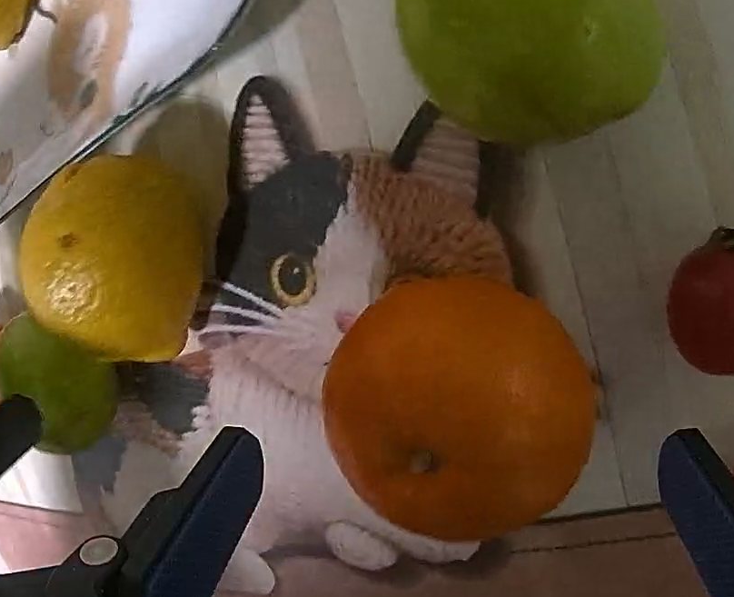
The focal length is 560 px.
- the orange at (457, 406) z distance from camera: 0.106 m
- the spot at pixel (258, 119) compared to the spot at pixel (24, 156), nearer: The spot at pixel (258, 119)
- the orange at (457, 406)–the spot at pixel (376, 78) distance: 0.093 m
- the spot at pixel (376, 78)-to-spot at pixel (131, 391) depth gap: 0.075 m
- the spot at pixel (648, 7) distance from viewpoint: 0.083 m
